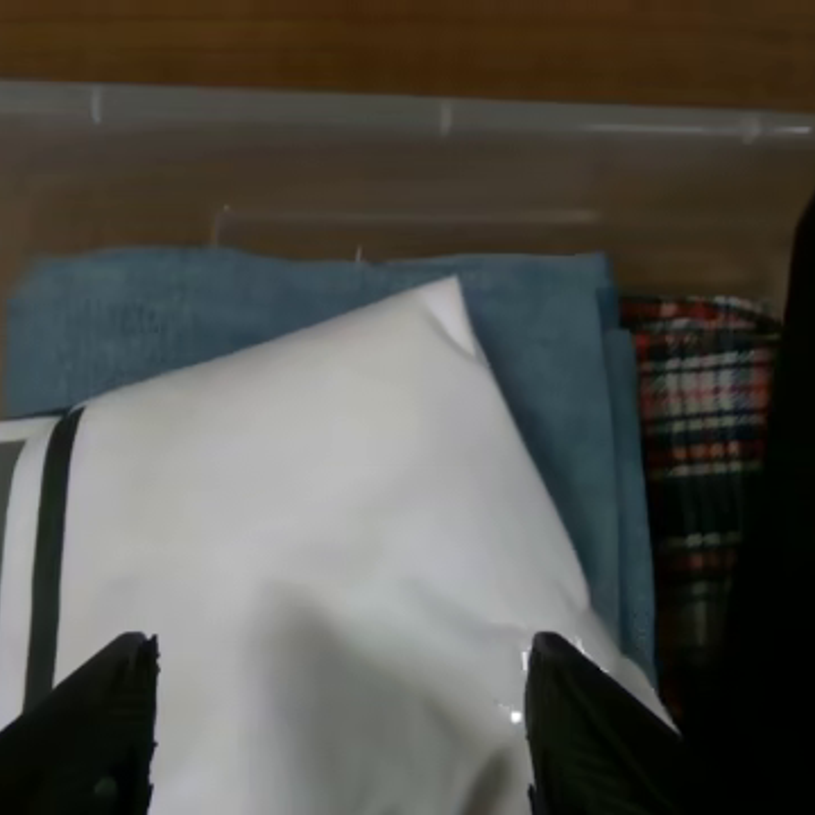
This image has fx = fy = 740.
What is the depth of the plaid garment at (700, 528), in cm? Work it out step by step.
Actual span: about 12.6 cm
Endpoints: (700, 297), (700, 684)
Span in pixels = 684 - 297 = 387 px
Depth = focal length * actual span / span in pixels = 740 * 12.6 / 387 = 24.1 cm
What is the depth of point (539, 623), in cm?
14.8
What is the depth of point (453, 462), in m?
0.152
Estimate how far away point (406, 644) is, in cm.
14.6
